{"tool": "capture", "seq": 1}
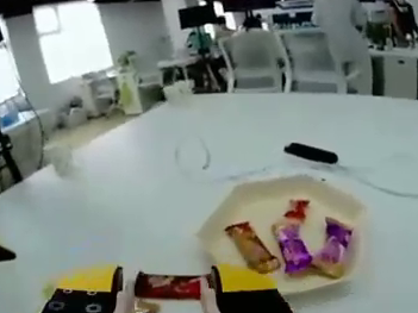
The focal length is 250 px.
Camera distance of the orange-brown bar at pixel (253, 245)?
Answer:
about 0.279 m
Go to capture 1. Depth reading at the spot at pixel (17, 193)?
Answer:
about 0.515 m
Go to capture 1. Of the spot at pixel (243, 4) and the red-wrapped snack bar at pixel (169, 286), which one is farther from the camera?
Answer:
the spot at pixel (243, 4)
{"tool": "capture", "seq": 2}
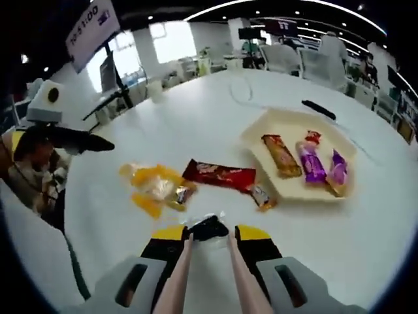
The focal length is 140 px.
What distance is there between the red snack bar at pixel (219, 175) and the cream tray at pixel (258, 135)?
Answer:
about 0.102 m
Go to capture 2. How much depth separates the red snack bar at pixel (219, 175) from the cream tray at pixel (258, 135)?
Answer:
about 0.041 m
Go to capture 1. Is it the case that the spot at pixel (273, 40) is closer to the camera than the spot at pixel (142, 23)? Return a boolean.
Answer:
true
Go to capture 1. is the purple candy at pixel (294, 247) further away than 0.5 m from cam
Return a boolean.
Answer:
false
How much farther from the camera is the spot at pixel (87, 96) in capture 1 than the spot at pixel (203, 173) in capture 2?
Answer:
3.964 m
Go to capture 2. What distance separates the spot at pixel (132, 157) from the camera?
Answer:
about 0.259 m
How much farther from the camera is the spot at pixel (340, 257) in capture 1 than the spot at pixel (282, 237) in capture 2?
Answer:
0.115 m
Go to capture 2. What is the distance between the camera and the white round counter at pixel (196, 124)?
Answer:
about 0.303 m
